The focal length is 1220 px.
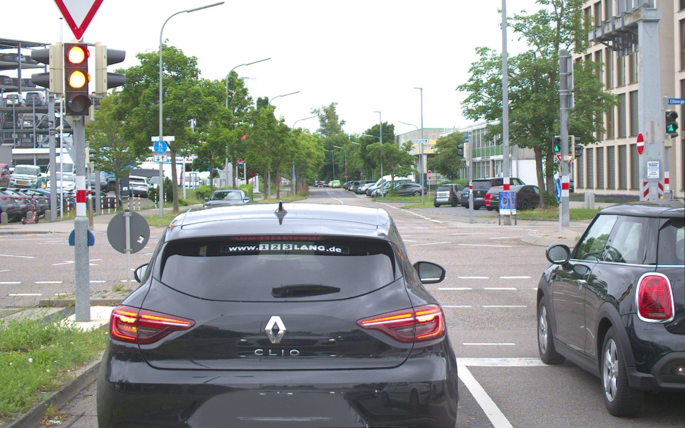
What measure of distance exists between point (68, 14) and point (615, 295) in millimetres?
8117

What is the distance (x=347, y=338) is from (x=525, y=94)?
175 feet

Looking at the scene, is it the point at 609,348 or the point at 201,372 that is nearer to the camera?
the point at 201,372

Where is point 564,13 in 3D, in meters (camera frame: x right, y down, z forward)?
(10.67, -9.28, 58.04)

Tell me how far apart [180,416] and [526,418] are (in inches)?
137

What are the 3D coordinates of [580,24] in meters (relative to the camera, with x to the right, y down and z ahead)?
(11.23, -8.61, 57.10)

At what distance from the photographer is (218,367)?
5.34m

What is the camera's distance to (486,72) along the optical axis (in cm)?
5679

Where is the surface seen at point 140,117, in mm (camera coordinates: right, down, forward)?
(-9417, -4290, 57537)

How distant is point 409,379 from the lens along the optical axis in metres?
5.34

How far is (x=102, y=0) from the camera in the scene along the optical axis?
45.0 ft

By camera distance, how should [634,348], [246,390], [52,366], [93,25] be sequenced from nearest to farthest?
1. [246,390]
2. [634,348]
3. [52,366]
4. [93,25]

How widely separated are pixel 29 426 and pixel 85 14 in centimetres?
725

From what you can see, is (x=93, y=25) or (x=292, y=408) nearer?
(x=292, y=408)

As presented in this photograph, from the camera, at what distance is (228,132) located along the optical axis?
2678 inches

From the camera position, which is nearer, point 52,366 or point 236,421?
point 236,421

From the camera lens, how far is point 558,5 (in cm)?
5839

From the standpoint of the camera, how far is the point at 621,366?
8.02m

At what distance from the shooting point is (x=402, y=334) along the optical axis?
5.50 m

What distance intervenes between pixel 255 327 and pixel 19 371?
4185 mm

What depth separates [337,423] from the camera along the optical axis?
17.6 ft

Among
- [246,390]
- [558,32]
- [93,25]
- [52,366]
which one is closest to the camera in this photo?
[246,390]

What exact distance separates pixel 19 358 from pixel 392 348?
4.86 metres
